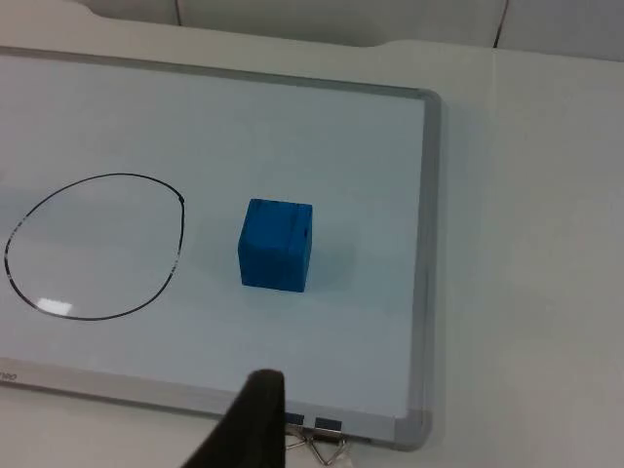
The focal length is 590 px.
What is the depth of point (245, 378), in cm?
42.3
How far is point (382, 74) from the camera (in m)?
0.67
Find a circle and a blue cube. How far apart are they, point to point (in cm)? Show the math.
Circle: at (92, 255), depth ≈ 49.3 cm
Blue cube: at (276, 236), depth ≈ 43.9 cm
Offset across the image ≈ 15.6 cm
Depth offset = 49.3 - 43.9 = 5.4 cm
Total distance = √(offset across the image² + depth offset²) = √(15.6² + 5.4²) = 16.5 cm
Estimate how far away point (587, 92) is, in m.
0.65
